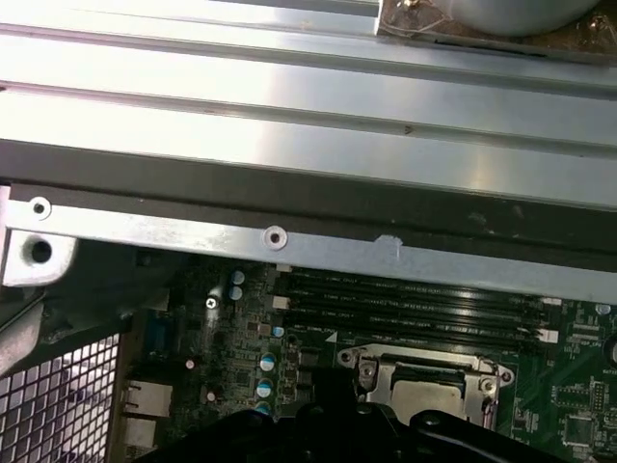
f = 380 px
How far does the point at 477,279 lie from the point of view of this shot? [cm] Leave out the unit. 7.7
How far does the point at 177,171 lie from the point of view of this shot? [cm] Leave out the unit. 7.8
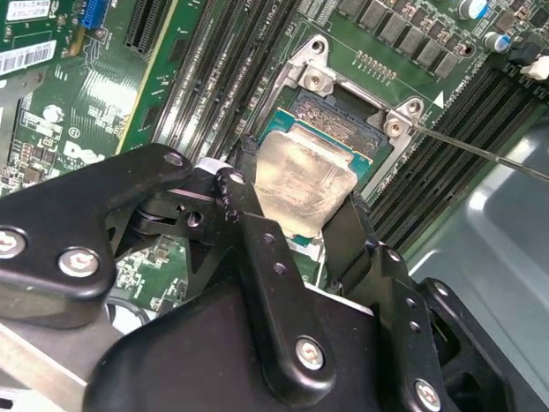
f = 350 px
How far does the point at 449,151 lie from the point of view of this shot? [cm] Leave out the unit. 17.9
How far does the point at 193,205 lie from the point of view of this shot? [cm] Leave out the unit. 10.4
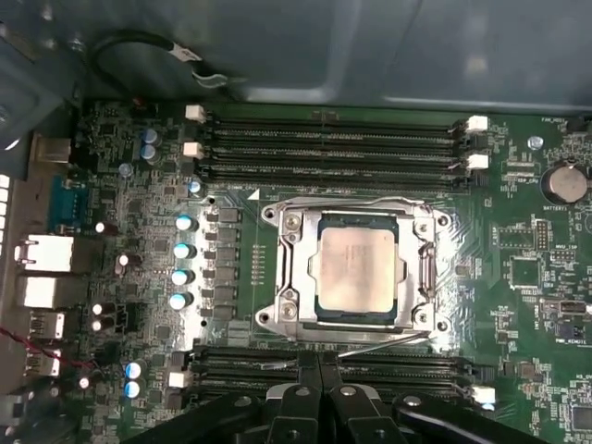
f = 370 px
How far does the point at 199,138 lie from the point of view of this shot? [cm] Leave out the unit. 19.0
How far does the point at 313,25 lie from the point of view of this shot? [cm] Leave out the unit. 14.6
